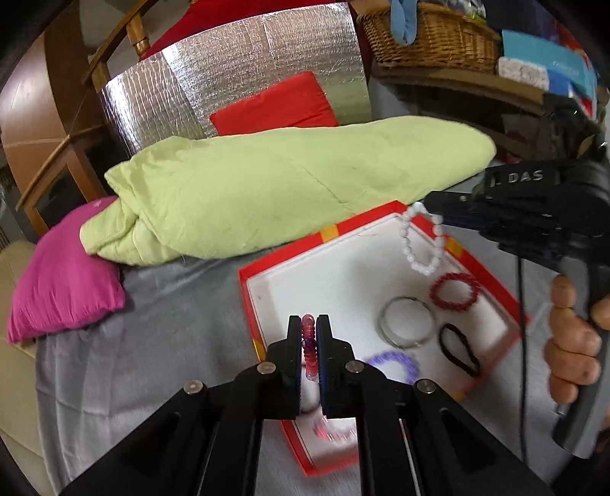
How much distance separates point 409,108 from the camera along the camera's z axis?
836 millimetres

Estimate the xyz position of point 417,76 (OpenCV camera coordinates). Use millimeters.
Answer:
(366, -598, 512)

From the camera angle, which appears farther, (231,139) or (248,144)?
(231,139)

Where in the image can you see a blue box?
(545, 63)

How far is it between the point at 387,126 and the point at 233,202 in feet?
1.24

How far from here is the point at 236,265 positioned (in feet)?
1.23

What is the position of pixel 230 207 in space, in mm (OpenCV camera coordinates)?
(-106, -77, 316)

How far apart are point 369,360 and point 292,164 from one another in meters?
0.28

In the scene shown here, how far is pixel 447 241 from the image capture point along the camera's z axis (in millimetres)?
263

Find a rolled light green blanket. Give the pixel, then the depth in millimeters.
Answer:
(286, 191), 327 millimeters

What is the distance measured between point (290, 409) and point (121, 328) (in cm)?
46.6

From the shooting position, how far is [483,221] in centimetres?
12.7

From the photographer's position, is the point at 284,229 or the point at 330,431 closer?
the point at 330,431

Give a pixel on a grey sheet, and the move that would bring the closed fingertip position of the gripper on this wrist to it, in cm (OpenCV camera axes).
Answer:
(153, 343), offset (-24.2, 9.7, 17.0)

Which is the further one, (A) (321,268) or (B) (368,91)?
(B) (368,91)

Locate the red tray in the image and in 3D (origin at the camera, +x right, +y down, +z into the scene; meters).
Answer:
(381, 216), at (0.120, -0.069, 0.344)

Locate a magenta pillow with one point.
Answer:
(61, 275)

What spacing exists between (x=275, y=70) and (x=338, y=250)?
76.2 centimetres

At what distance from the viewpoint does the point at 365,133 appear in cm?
36.6

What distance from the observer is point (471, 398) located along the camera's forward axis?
0.495 feet

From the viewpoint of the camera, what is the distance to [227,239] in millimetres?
337

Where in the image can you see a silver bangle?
[407, 321]

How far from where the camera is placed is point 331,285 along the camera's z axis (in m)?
0.29
